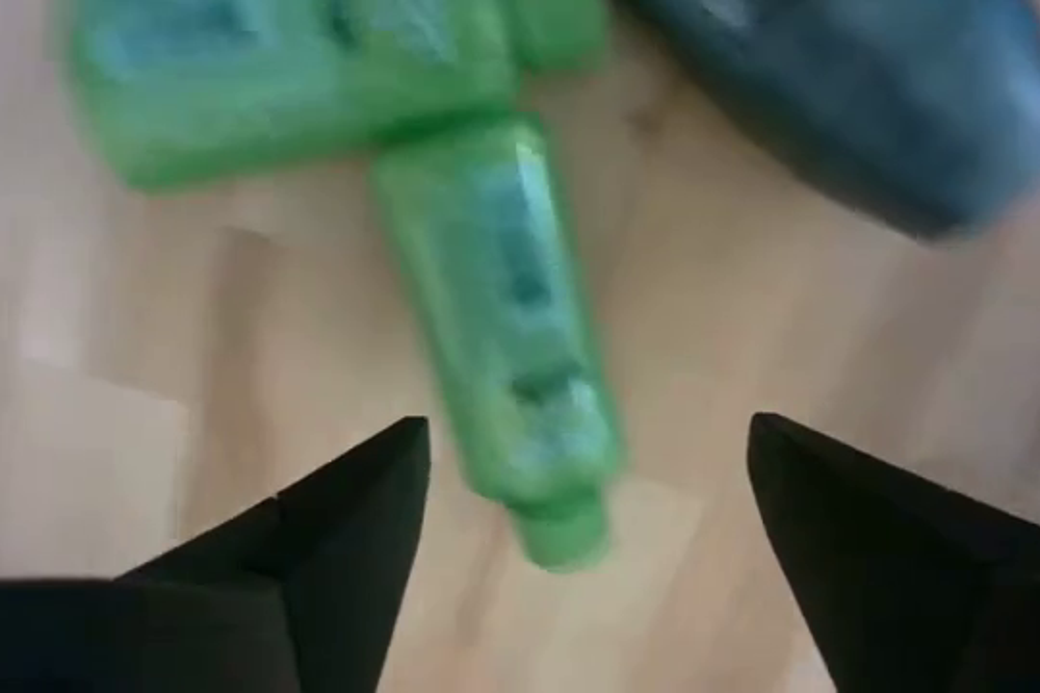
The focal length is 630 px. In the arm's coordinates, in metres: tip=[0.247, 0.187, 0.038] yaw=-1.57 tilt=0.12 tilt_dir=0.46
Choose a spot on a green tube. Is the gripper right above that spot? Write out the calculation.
Green tube: pixel (507, 330)
Spot straight below the gripper: (599, 411)
Error right in the picture ≈ -0.019 m
Error up in the picture ≈ 0.017 m
Picture right, in the arm's axes = (cos(yaw), sin(yaw)) = (cos(-1.57), sin(-1.57)) = (0.001, -1.000)
Picture up, in the arm's axes = (-sin(yaw), cos(yaw)) = (1.000, 0.001)
Move = error right · picture right + error up · picture up = -0.019 · (0.001, -1.000) + 0.017 · (1.000, 0.001) = (0.017, 0.019) m
Goal = tip + move = (0.247, 0.187) + (0.017, 0.019) = (0.264, 0.206) m
Length of the move = √(0.017² + 0.019²) = 0.025 m
Lined up (within 0.02 m)? 0.025 ≥ 0.02, so no
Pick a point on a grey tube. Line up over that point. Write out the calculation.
Grey tube: pixel (873, 97)
Spot straight below the gripper: (599, 411)
Error right in the picture ≈ 0.042 m
Error up in the picture ≈ 0.059 m
Picture right, in the arm's axes = (cos(yaw), sin(yaw)) = (cos(-1.57), sin(-1.57)) = (0.001, -1.000)
Picture up, in the arm's axes = (-sin(yaw), cos(yaw)) = (1.000, 0.001)
Move = error right · picture right + error up · picture up = 0.042 · (0.001, -1.000) + 0.059 · (1.000, 0.001) = (0.059, -0.042) m
Goal = tip + move = (0.247, 0.187) + (0.059, -0.042) = (0.306, 0.145) m
Length of the move = √(0.059² + (-0.042)²) = 0.072 m
Already lined up (within 0.02 m)? 0.072 ≥ 0.02, so no
